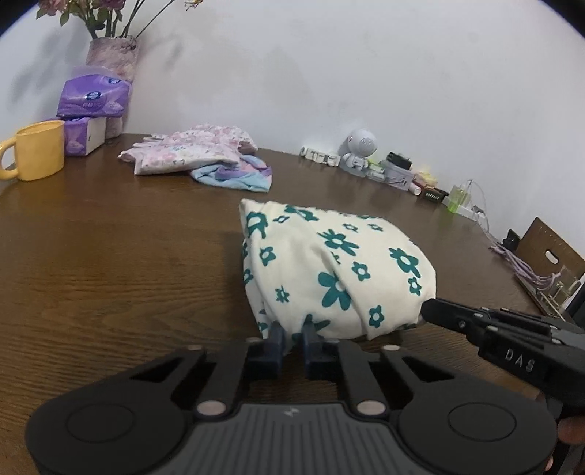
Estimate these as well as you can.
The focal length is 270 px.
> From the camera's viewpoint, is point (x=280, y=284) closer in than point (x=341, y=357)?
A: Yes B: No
B
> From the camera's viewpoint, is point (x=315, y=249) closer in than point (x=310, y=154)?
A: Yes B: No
A
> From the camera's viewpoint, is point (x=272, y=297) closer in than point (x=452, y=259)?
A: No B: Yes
B
